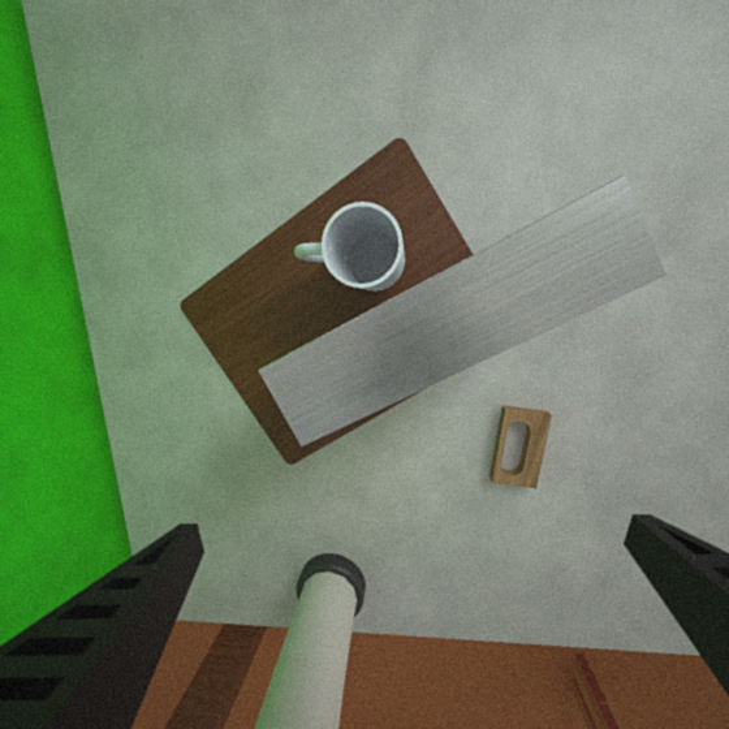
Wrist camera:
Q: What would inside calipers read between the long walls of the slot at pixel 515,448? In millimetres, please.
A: 25
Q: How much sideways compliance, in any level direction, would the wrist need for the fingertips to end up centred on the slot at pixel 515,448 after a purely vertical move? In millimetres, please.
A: 161
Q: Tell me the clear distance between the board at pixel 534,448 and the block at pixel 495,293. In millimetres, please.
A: 108
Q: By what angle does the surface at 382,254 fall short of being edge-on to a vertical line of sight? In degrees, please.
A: 90
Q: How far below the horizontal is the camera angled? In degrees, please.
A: 77
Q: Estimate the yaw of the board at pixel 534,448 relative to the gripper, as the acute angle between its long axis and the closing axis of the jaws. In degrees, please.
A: 83
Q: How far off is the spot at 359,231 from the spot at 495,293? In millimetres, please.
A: 213
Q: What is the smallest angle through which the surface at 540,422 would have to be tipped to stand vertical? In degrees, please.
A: 90
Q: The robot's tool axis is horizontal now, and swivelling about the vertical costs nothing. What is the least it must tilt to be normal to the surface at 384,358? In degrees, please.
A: 90
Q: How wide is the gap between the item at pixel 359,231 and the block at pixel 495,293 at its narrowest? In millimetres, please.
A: 18
